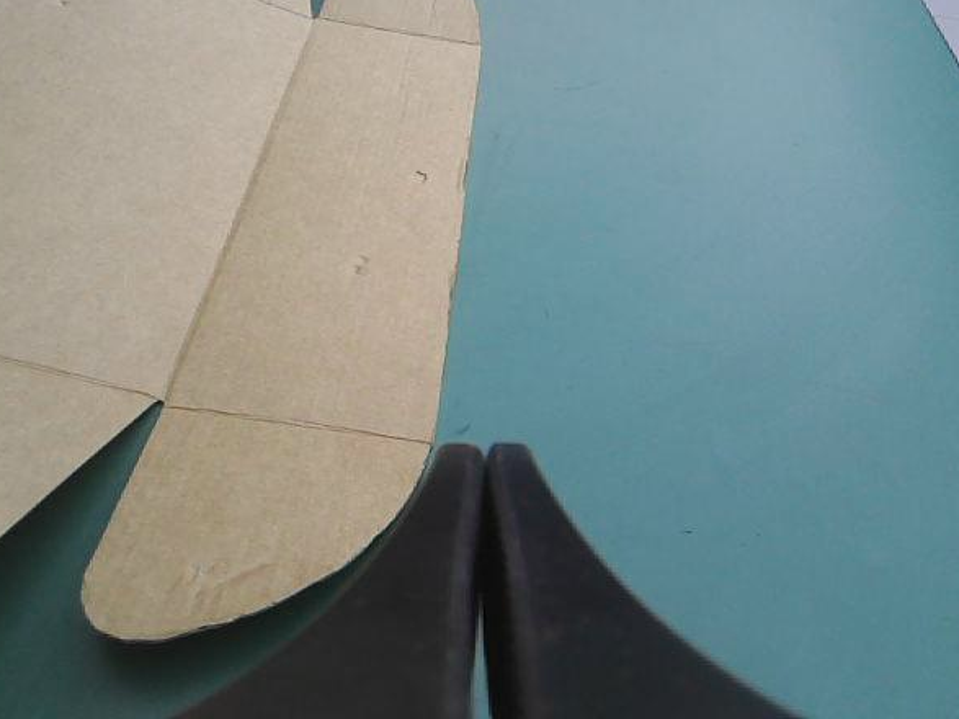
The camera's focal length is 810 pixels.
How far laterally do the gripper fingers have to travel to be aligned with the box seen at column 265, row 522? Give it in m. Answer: The lateral offset of the box seen at column 265, row 522 from the gripper fingertips is 0.070 meters to the left.
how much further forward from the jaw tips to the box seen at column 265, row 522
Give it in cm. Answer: The approach depth from the fingertips to the box seen at column 265, row 522 is about 11.9 centimeters.
